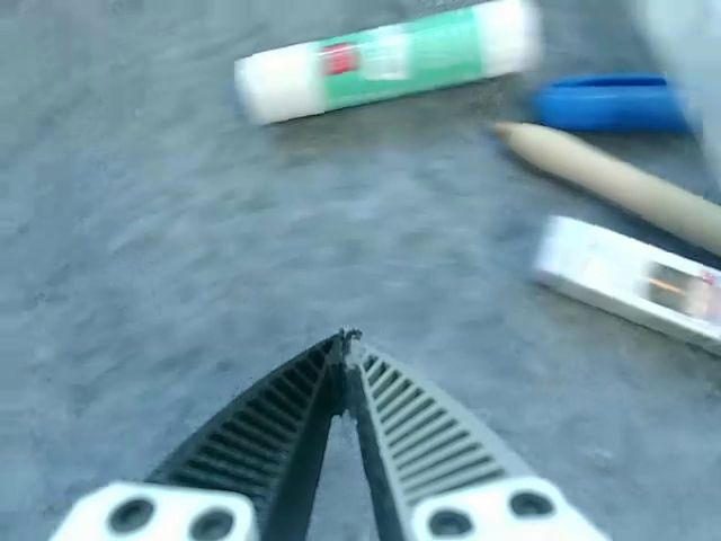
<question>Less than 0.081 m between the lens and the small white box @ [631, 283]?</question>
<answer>no</answer>
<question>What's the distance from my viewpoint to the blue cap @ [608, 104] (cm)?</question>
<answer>15 cm</answer>
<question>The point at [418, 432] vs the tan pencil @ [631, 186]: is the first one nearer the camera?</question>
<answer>yes</answer>
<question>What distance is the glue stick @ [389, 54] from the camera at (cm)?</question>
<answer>15 cm</answer>
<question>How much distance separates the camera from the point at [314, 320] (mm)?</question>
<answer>149 mm</answer>
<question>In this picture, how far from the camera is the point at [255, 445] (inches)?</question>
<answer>4 in</answer>
